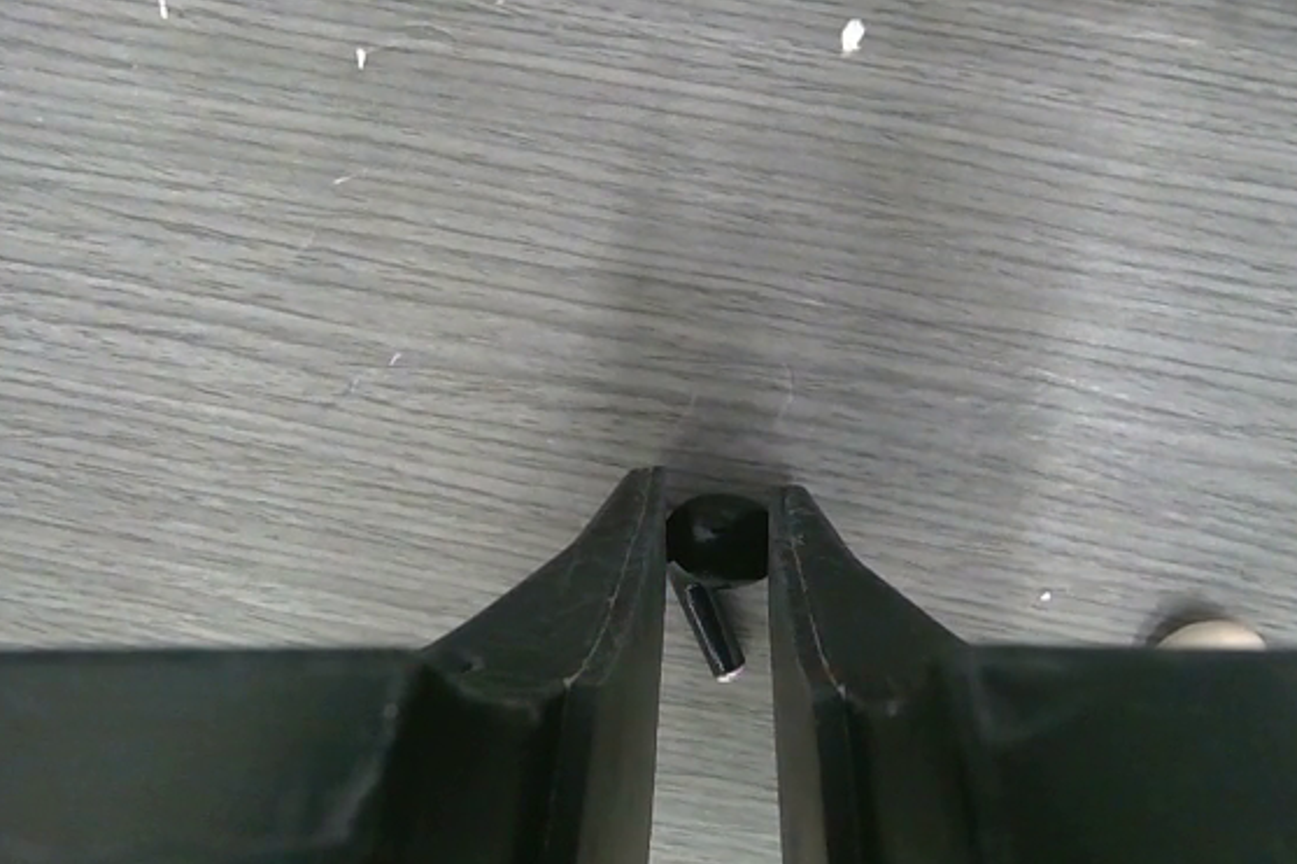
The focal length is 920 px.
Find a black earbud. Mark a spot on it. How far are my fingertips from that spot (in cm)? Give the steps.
Where the fingertips would meet: pixel (717, 512), depth ≈ 14.9 cm
Black earbud: pixel (718, 529), depth ≈ 14.4 cm
Forward = object depth - fingertip depth = 14.4 - 14.9 = -0.5 cm
Right of the fingertips ≈ 0.0 cm
Down from the fingertips ≈ 0.2 cm
Total distance = √(forward² + right² + down²) = √((-0.5)² + 0.0² + 0.2²) = 0.5 cm
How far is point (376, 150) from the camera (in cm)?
15.0
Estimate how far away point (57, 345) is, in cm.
15.7
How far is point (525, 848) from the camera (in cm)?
5.7
